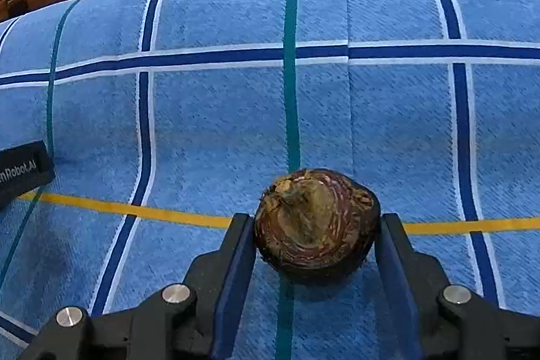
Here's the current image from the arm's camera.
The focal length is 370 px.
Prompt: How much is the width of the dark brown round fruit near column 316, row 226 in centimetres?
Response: Around 3.7 cm

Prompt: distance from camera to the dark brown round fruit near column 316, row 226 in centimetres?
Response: Around 10.2 cm

